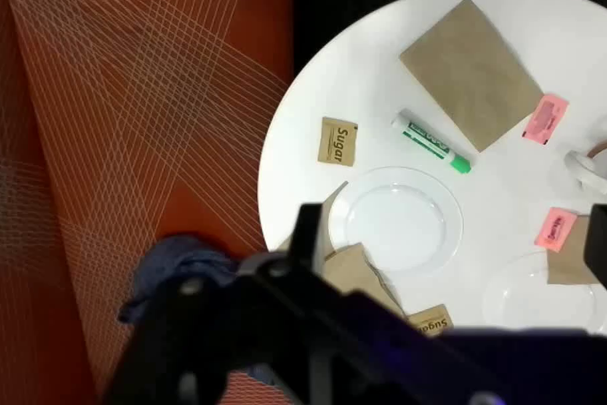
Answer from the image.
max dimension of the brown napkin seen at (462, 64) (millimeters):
162
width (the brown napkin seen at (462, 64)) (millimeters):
105
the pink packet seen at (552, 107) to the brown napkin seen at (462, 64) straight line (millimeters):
126
